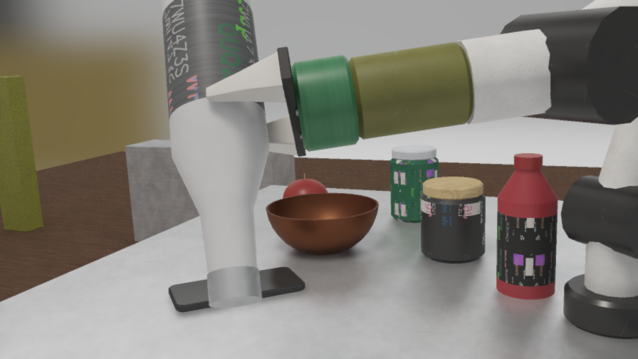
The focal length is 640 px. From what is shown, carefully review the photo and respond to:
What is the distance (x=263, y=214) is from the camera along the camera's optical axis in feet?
3.622

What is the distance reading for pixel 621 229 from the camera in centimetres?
57.0

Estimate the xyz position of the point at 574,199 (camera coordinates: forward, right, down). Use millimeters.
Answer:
(616, 247, 19)

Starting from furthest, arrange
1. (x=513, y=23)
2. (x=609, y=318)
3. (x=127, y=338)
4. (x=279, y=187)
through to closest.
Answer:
(x=279, y=187)
(x=127, y=338)
(x=609, y=318)
(x=513, y=23)

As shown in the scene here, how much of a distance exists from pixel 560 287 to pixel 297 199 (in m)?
0.398

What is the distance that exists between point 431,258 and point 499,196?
160 mm

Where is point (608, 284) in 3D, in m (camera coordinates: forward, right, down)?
(0.602, 0.273, 0.099)

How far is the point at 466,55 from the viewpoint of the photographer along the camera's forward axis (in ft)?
1.257

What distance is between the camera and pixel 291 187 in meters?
1.018

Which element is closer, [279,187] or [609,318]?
[609,318]

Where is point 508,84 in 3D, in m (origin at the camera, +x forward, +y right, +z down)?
(0.377, 0.112, -0.056)

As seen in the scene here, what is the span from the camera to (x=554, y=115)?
1.316 feet

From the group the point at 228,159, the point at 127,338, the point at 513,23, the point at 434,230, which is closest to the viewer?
the point at 228,159

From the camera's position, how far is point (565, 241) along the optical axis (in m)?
0.888

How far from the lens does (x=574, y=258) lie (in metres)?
0.815

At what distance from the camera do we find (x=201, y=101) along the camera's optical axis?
1.226ft

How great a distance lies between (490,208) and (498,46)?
0.735 metres

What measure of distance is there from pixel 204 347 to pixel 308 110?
328 millimetres

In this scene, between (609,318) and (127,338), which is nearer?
(609,318)

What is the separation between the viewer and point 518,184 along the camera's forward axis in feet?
2.245

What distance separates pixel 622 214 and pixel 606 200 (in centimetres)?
2.3

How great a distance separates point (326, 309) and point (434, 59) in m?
0.380

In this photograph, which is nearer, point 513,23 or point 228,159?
point 228,159
